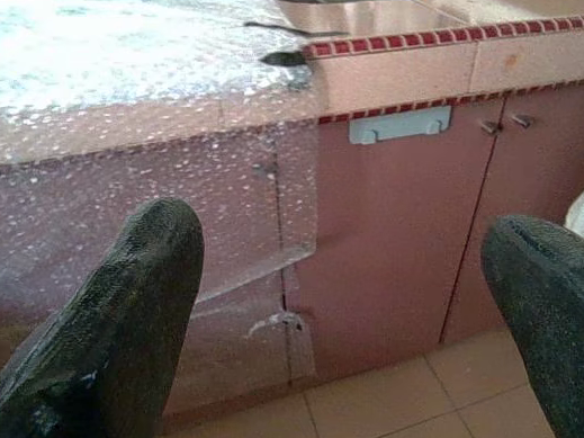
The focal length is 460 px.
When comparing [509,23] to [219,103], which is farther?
[509,23]

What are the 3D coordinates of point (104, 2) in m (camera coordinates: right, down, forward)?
(-0.188, -0.217, 0.472)

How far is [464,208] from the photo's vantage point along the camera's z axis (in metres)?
0.75

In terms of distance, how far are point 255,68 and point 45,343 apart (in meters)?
0.41

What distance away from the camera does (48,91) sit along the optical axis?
400 mm

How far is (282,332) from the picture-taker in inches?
31.19

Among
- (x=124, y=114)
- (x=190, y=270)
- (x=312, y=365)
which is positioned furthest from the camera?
(x=312, y=365)

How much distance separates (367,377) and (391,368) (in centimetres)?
5.5

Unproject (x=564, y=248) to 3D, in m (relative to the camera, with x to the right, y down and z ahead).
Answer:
(0.047, 0.005, 0.077)

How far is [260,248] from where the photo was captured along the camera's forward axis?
620 millimetres

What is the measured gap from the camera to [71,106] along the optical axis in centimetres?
40.8

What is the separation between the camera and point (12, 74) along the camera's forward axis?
40.4 cm

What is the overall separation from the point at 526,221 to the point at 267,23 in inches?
17.79

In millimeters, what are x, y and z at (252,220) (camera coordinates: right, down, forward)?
(-49, 1, 593)

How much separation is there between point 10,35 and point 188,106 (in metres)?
0.17

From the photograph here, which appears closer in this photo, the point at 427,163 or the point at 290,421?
the point at 427,163

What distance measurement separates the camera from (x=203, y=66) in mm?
426

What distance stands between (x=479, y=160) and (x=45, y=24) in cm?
58.0

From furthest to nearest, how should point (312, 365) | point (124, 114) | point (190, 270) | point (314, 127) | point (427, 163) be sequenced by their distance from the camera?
1. point (312, 365)
2. point (427, 163)
3. point (314, 127)
4. point (124, 114)
5. point (190, 270)

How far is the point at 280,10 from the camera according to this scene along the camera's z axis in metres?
0.57

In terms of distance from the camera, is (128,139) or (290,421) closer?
(128,139)

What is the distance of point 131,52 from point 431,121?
38.1cm

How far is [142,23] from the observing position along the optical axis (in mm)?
451
